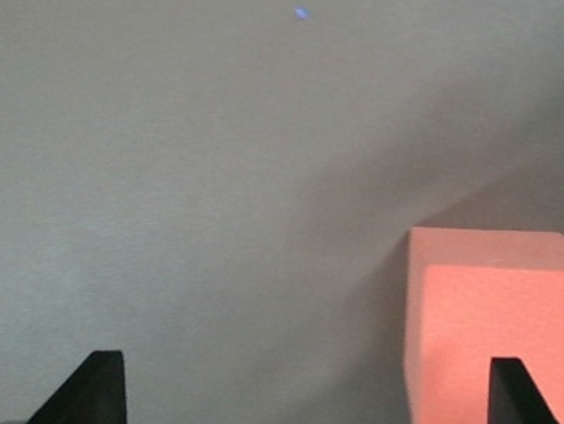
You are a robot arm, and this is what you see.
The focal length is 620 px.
Which lies at the greater depth: the orange foam cube @ (515, 336) or the spot at pixel (160, 29)? The spot at pixel (160, 29).
Which lies at the greater depth: the spot at pixel (123, 423) or the spot at pixel (171, 148)? The spot at pixel (171, 148).
What's the length of the vector from the orange foam cube @ (515, 336) to the spot at pixel (123, 423)? Roughly is fine. 4 inches.
Distance of the spot at pixel (141, 399) from the lens? Roughly is fine. 11 inches.
How much is the distance from the spot at pixel (51, 204) to the spot at pixel (171, 148)? Roughly is fine. 2 inches.
